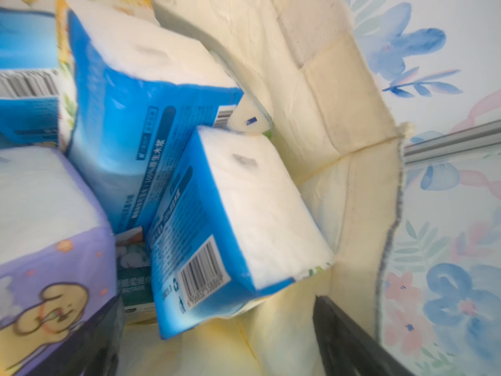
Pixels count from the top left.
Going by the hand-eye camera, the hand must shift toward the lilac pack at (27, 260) up.
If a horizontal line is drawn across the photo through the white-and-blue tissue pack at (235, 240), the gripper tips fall below it.
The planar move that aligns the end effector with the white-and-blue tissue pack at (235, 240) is 5 mm right and 19 mm up.
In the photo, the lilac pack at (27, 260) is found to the left of the gripper.
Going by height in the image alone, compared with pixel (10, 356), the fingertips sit higher.
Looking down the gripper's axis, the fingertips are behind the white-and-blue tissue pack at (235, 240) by 20 mm.
